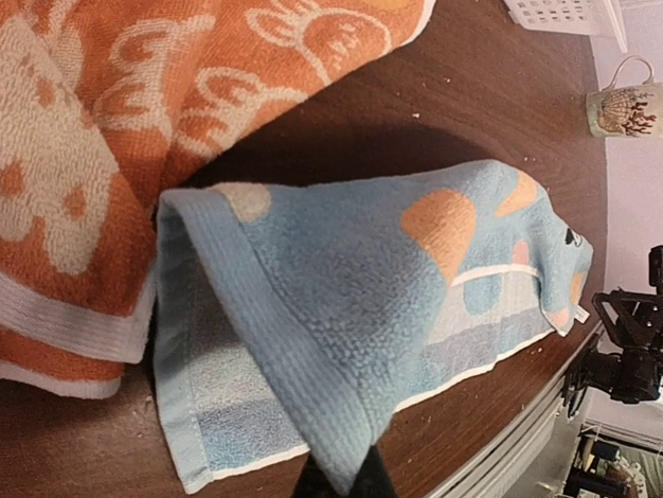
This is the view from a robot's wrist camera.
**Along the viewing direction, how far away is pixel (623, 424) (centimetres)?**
56.7 centimetres

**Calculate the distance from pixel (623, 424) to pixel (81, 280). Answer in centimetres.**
97.7 centimetres

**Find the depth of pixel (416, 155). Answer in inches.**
7.7 inches

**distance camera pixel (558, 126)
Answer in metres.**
0.350 metres

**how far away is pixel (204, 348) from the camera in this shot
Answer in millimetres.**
126 millimetres

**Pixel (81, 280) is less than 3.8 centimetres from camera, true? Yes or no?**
no

